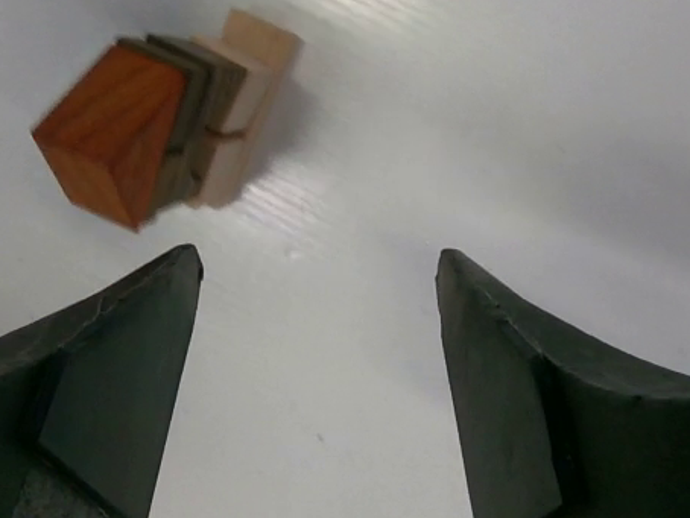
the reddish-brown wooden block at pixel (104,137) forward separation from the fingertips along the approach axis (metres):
0.042
